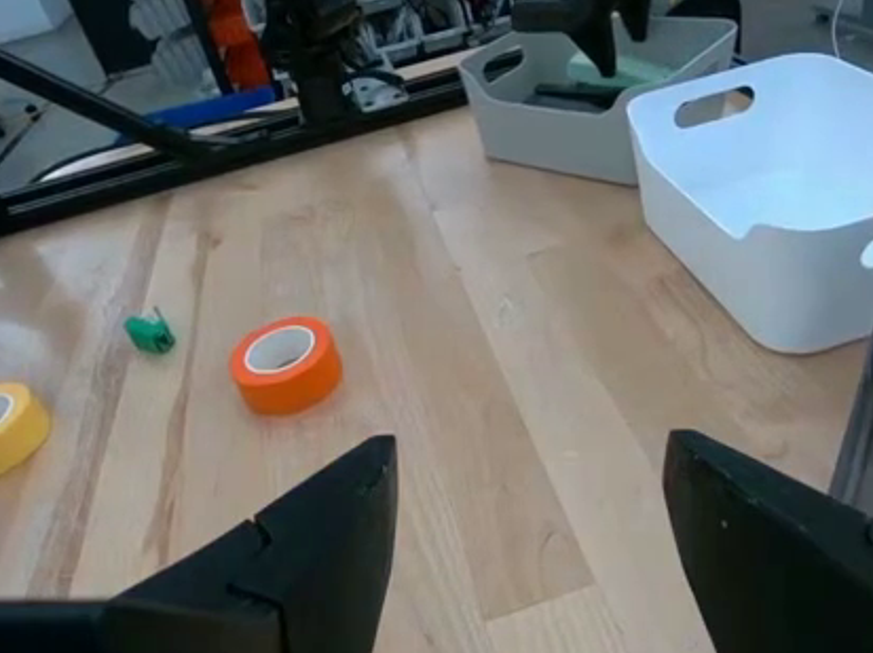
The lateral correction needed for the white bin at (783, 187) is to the right.
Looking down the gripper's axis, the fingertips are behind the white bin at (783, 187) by 38.3 centimeters.
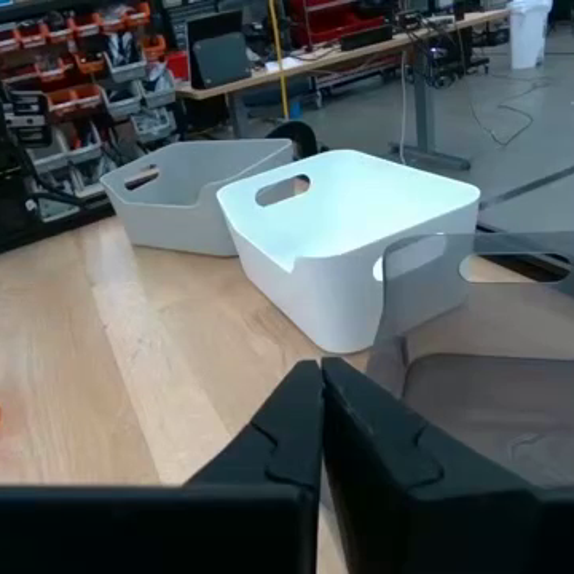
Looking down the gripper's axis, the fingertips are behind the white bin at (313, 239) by 39.6 centimeters.
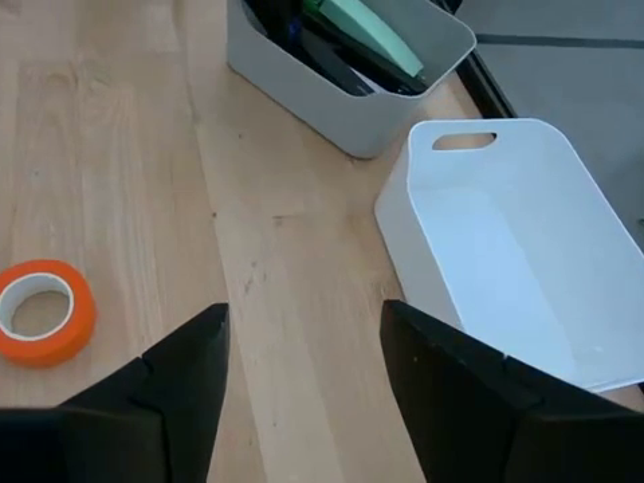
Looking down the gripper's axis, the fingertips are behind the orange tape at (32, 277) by 14.1 centimeters.
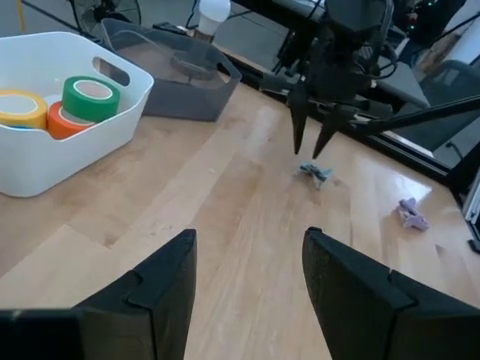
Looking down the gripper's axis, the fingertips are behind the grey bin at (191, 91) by 37.8 centimeters.
